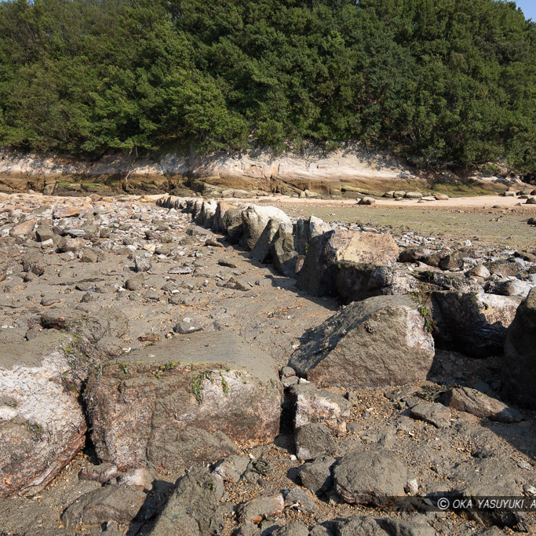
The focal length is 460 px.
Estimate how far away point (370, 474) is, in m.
1.983
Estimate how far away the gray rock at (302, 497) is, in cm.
197.0
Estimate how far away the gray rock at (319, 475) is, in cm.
208.6
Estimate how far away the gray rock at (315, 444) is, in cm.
234.4
